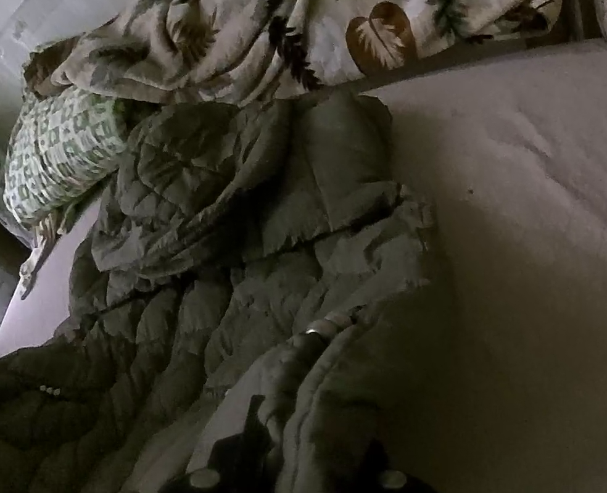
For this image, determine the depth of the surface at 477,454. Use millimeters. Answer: about 197 millimeters
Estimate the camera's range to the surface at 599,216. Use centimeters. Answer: about 25.9 centimeters
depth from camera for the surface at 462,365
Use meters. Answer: about 0.242 meters
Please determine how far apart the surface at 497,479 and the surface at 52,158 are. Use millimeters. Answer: about 859 millimeters
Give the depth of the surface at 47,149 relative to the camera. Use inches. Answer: about 25.4 inches
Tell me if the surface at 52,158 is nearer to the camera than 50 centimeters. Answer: no
